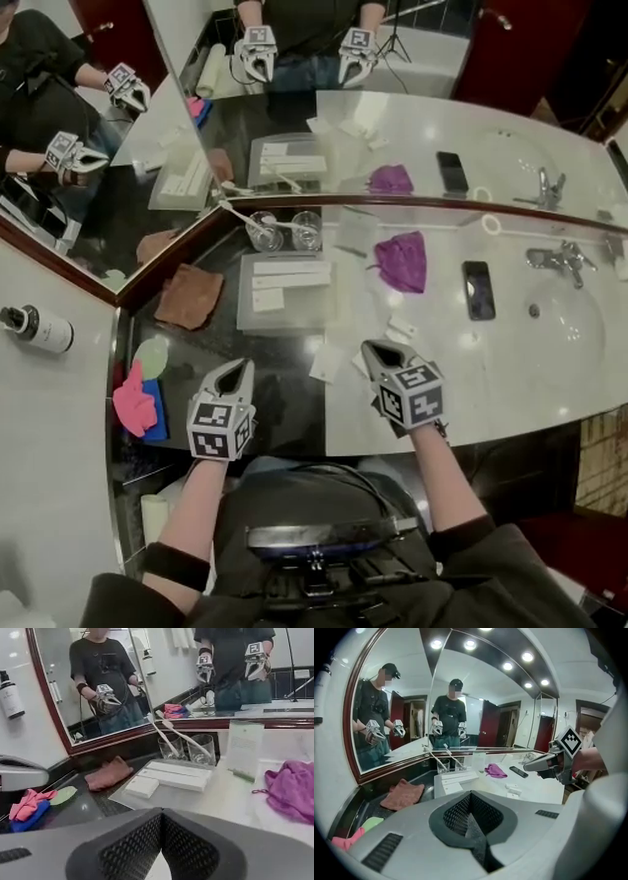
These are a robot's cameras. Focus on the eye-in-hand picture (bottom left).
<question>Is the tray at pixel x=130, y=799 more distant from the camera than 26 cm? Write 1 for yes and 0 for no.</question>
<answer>1</answer>
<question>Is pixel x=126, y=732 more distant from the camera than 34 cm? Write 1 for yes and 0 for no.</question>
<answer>1</answer>
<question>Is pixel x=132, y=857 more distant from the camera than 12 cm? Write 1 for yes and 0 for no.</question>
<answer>0</answer>
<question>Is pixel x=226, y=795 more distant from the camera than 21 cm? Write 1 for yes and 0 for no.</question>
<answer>1</answer>
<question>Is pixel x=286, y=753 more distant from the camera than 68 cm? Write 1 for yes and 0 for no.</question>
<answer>0</answer>
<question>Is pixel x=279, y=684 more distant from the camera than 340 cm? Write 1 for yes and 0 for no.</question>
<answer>0</answer>
